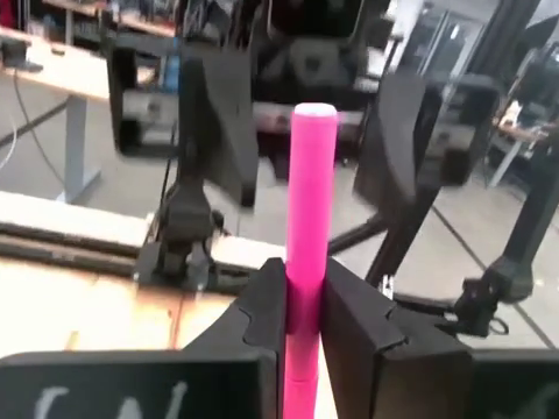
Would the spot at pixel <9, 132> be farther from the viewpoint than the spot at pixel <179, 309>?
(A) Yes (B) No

(A) Yes

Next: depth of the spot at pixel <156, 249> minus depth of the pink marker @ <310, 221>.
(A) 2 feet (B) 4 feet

(A) 2 feet

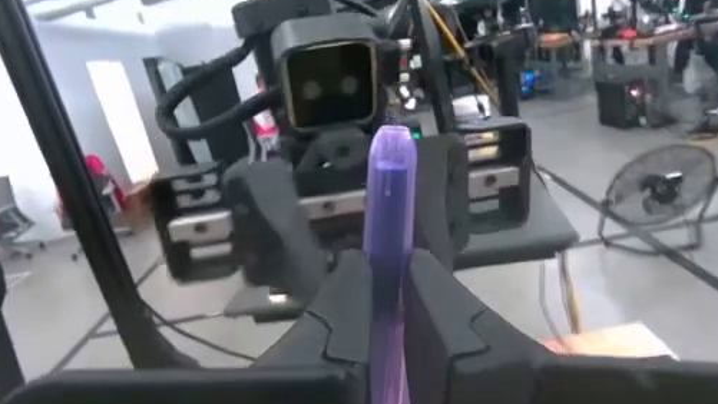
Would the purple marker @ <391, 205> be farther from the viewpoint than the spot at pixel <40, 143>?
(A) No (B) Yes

(A) No

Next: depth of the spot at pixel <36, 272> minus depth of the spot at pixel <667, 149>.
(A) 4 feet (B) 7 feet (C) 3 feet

(B) 7 feet

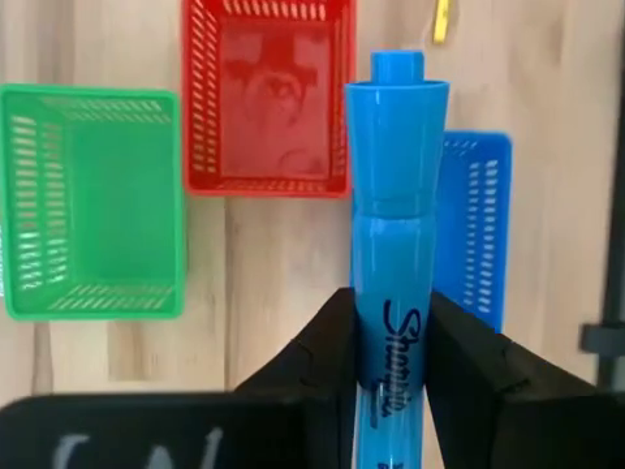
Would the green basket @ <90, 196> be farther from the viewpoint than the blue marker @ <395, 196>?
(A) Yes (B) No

(A) Yes

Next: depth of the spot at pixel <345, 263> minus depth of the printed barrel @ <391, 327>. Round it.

1 foot

